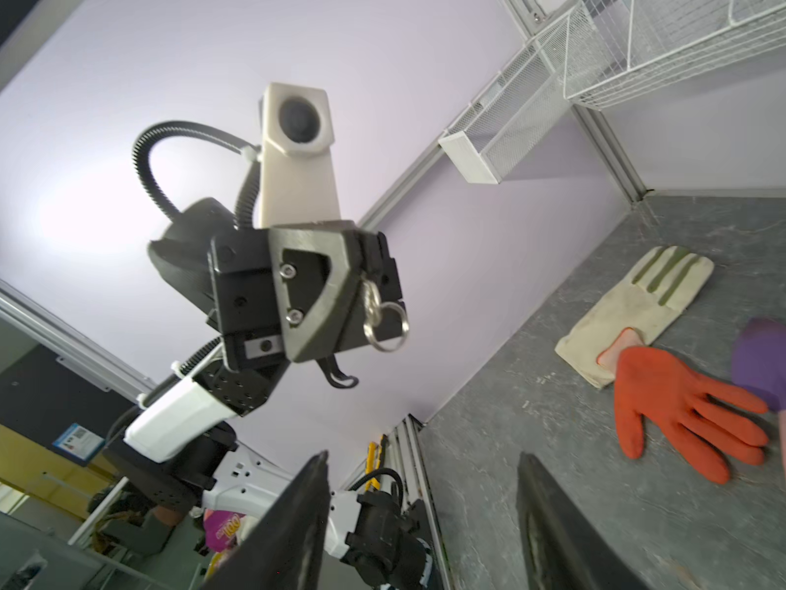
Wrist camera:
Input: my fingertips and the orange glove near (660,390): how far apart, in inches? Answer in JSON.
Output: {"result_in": 17.3}
